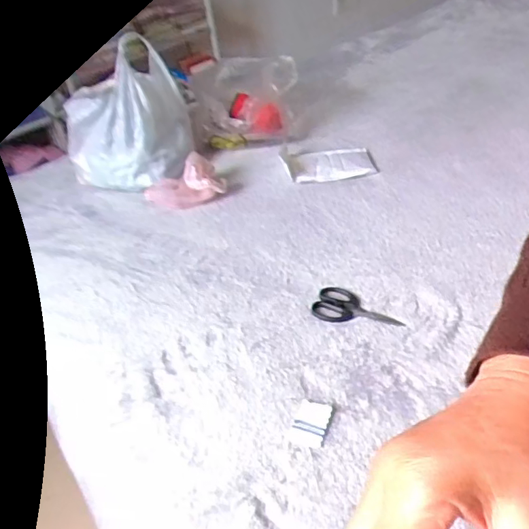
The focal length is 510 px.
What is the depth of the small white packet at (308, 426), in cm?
52.4
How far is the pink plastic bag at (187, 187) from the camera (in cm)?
91.2
